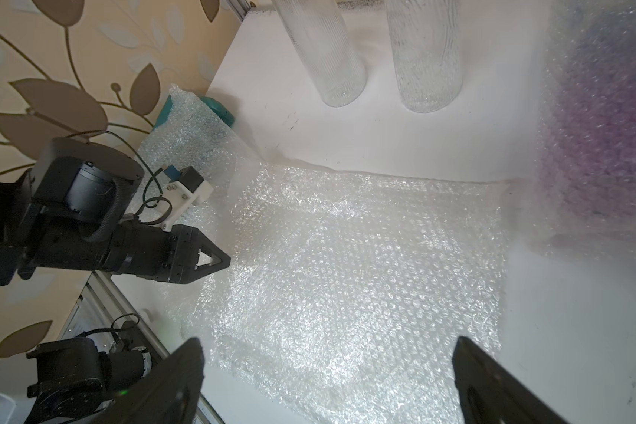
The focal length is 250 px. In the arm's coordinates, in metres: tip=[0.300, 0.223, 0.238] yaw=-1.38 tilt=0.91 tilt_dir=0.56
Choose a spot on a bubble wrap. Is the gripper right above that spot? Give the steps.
Bubble wrap: pixel (363, 273)
Spot straight below the gripper: (403, 329)
Offset right in the image ≈ -0.043 m
Offset up in the image ≈ 0.060 m
Image right, in the arm's axes = (cos(yaw), sin(yaw)) = (cos(-1.38), sin(-1.38)) = (0.190, -0.982)
Image up, in the arm's axes = (-sin(yaw), cos(yaw)) = (0.982, 0.190)
Move = offset right × image right + offset up × image up = -0.043 × (0.190, -0.982) + 0.060 × (0.982, 0.190) = (0.051, 0.054) m
Target = tip + move = (0.300, 0.223) + (0.051, 0.054) = (0.351, 0.277) m
Length of the move = √(0.051² + 0.054²) = 0.074 m
Lined up (within 0.02 m)? 0.074 ≥ 0.02, so no
